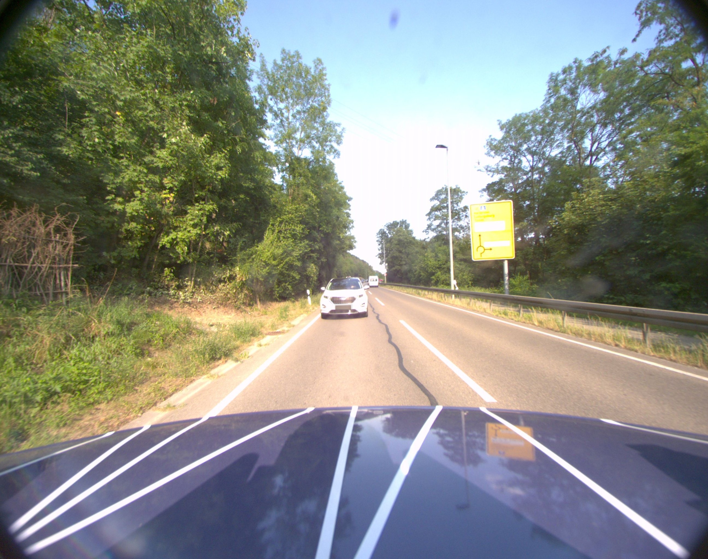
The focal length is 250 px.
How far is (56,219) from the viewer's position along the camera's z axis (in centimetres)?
627

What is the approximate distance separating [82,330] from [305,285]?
13.9 metres

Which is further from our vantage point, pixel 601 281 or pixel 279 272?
pixel 279 272

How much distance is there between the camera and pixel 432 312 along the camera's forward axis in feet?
39.5

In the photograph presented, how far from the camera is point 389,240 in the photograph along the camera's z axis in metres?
72.1

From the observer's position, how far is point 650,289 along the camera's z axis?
9360 millimetres

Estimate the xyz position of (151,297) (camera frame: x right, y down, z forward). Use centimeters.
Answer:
(-683, 49, 833)

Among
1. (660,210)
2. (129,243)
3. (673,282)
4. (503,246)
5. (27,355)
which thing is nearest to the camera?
(27,355)

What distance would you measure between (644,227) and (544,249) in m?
20.9

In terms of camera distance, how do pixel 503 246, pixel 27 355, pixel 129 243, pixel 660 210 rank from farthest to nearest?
1. pixel 503 246
2. pixel 660 210
3. pixel 129 243
4. pixel 27 355

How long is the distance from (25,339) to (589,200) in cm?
1713

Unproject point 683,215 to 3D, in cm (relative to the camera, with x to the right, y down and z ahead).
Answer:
(900, -182, 681)

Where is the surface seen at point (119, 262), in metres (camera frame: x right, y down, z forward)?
(-8.02, -0.66, 8.45)

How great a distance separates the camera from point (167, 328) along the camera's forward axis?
5910 millimetres

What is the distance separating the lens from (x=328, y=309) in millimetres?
9442

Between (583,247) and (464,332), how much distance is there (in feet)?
23.3

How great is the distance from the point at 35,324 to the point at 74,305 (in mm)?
3418

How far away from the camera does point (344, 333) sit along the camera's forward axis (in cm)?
784

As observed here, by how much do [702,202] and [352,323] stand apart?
36.2 feet

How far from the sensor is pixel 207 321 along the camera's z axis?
9.30 meters

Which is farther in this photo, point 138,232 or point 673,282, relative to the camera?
point 673,282

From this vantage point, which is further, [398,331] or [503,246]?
[503,246]

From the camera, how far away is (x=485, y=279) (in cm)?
3147
